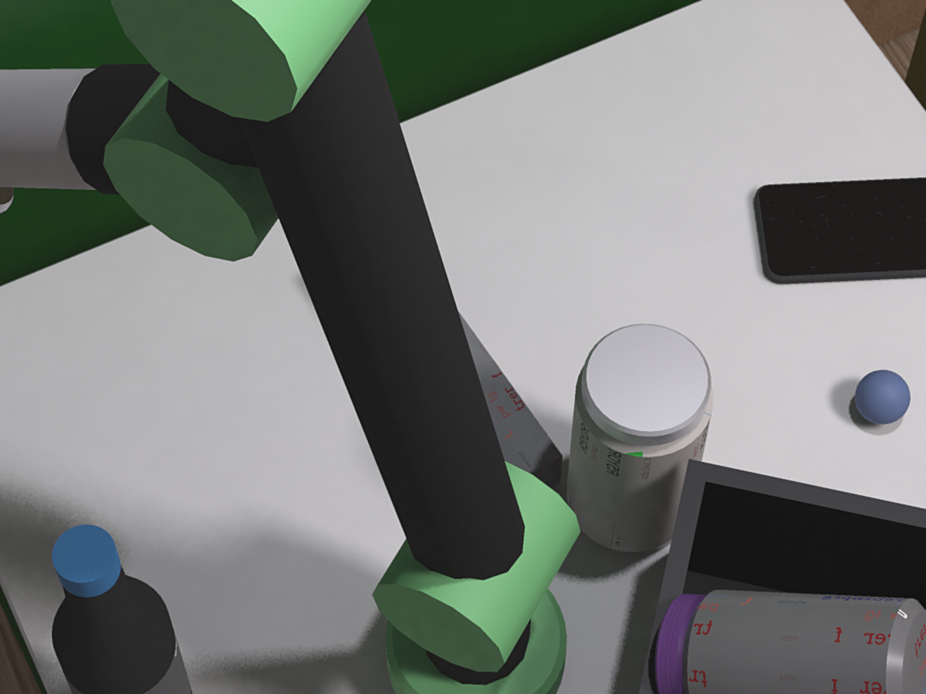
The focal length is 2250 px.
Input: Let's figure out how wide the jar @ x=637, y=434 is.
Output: ~2.8 inches
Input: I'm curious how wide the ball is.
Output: ~1.3 inches
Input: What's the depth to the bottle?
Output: ~43.0 inches
